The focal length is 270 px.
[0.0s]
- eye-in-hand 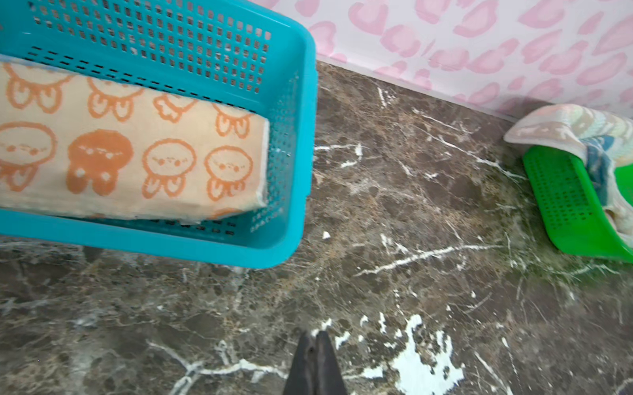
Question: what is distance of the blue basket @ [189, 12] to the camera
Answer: Its depth is about 28.0 centimetres.

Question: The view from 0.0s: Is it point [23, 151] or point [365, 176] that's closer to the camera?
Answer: Point [23, 151], by the look of it.

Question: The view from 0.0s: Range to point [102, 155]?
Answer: Estimated at 23.9 centimetres.

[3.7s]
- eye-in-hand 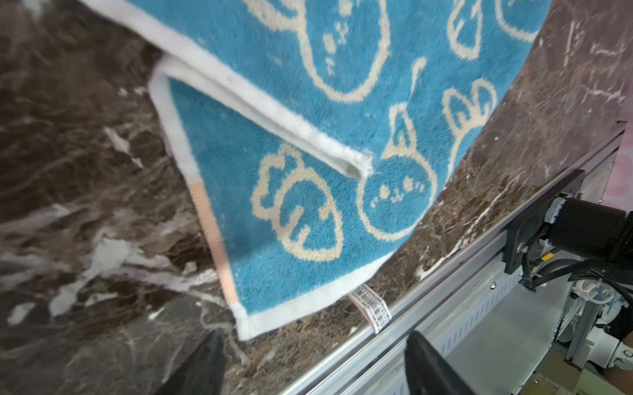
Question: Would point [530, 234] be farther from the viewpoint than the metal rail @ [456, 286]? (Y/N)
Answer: Y

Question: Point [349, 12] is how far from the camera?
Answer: Approximately 10.1 centimetres.

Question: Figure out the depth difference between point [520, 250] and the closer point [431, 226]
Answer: Depth difference is 10.9 centimetres.

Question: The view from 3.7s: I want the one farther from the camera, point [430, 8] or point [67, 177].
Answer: point [430, 8]

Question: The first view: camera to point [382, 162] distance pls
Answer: Close to 41.3 centimetres.

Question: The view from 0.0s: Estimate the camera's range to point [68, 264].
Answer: That's 23.4 centimetres.

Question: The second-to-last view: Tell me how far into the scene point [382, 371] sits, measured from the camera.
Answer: Roughly 29.8 centimetres from the viewpoint.

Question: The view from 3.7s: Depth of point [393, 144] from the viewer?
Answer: 14.6 centimetres.

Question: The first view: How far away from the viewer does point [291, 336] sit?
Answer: 27.8 centimetres or so.

